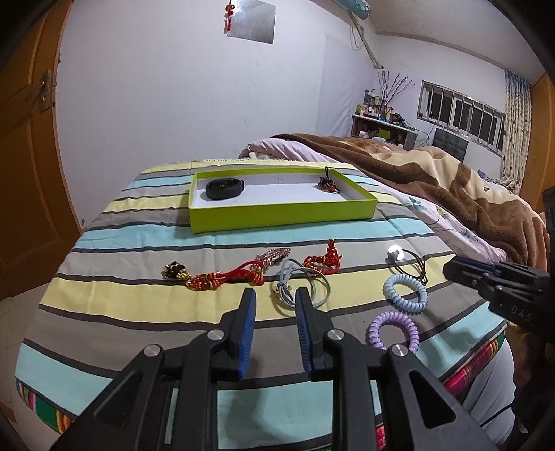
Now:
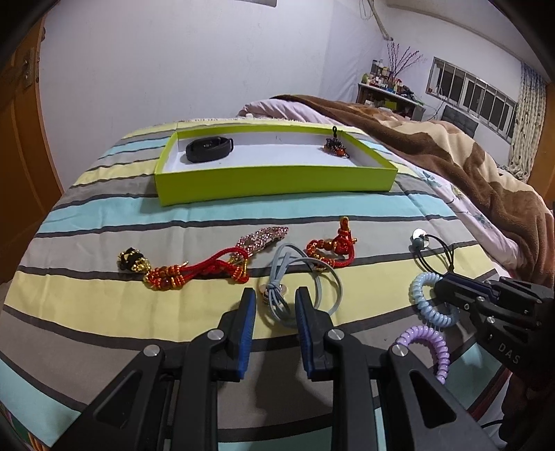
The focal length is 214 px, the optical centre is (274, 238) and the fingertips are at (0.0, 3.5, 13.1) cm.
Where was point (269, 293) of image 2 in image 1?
[280, 289]
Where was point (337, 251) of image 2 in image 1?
[326, 263]
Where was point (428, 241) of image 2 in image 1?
[404, 254]
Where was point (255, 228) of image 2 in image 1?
[266, 249]
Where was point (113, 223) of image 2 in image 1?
[152, 244]
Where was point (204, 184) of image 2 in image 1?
[227, 217]
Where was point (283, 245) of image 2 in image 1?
[287, 260]
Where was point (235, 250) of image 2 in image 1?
[254, 263]
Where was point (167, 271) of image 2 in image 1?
[206, 277]
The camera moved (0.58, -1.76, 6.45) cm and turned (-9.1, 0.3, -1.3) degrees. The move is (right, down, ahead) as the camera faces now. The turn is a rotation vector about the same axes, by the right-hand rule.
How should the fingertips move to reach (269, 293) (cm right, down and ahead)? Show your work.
Match in image 1: (280, 289)
Lens distortion: small
With the camera's turn undone = (280, 289) rotated by (9.1, -0.3, 1.3) degrees = (278, 254)
Disparity in y = 254 - 293 = -39 px
Pixels from centre = 254 - 238 = 16 px
Depth = (focal length * move down - pixels from centre * move ahead) / disparity = (214 * (-1.76) - 16 * 6.45) / (-39) = (-376.64 - 103.2) / (-39) = -479.84 / (-39) = 12.3 cm
Right of the camera = (x - centre x) * depth / focal length = (269 - 274) * 12.3 / 214 = -0.3 cm
Down from the camera = (y - centre y) * depth / focal length = (293 - 238) * 12.3 / 214 = 3.2 cm
Offset = (right, down, depth) - fingertips = (-0.3, 3.2, 12.3) - (0.0, 3.5, 13.1) = (-0.3, -0.3, -0.8) cm
If I closed now, would that point be between the fingertips? yes
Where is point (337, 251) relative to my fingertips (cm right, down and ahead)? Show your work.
Match in image 1: (326, 263)
Lens distortion: small
With the camera's turn undone = (326, 263) rotated by (9.1, -0.3, 1.3) degrees = (324, 230)
Disparity in y = 230 - 251 = -21 px
Pixels from centre = 230 - 238 = -8 px
Depth = (focal length * move down - pixels from centre * move ahead) / disparity = (214 * (-1.76) - (-8) * 6.45) / (-21) = (-376.64 - (-51.6)) / (-21) = -325.04 / (-21) = 15.5 cm
Right of the camera: about 4.8 cm
Down from the camera: about 1.0 cm
Offset = (right, down, depth) - fingertips = (4.8, 1.0, 15.5) - (0.0, 3.5, 13.1) = (4.8, -2.5, 2.4) cm
If I closed now, would that point be between the fingertips? no
